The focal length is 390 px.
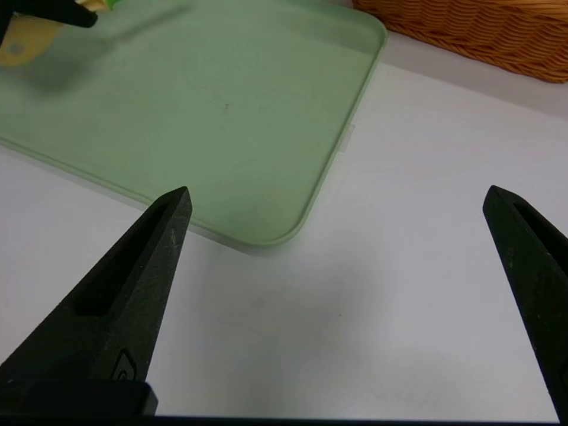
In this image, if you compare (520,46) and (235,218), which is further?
(520,46)

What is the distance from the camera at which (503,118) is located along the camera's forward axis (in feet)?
1.090

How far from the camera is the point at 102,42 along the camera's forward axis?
1.241 ft

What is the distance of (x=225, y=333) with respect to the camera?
25.9 centimetres

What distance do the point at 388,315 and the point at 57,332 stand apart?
22.8 cm

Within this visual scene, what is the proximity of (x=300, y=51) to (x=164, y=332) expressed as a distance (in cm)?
27.7

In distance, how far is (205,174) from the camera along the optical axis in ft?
1.021

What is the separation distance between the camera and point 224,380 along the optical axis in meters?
0.246

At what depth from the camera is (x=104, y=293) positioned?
3.18 inches

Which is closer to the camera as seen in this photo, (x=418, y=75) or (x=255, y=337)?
(x=255, y=337)

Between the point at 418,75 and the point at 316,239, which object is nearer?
the point at 316,239

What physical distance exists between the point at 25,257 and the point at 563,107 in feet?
1.524

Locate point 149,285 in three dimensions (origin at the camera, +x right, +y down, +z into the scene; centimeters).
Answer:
(-2.9, 1.6, 8.6)

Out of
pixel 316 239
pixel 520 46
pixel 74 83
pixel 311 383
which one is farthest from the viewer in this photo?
pixel 74 83

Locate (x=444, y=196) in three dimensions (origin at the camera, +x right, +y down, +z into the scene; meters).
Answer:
(0.128, -0.013, 0.299)

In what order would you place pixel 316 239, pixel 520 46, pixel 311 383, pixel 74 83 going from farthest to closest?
1. pixel 74 83
2. pixel 520 46
3. pixel 316 239
4. pixel 311 383

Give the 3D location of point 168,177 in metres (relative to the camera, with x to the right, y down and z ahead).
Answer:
(-0.091, -0.028, 0.310)

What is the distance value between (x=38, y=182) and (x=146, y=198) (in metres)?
0.092

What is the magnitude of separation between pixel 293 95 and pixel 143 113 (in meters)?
0.132

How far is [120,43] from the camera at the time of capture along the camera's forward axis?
37.7cm

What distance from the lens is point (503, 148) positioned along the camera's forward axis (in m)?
0.318

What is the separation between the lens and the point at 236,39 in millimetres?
377
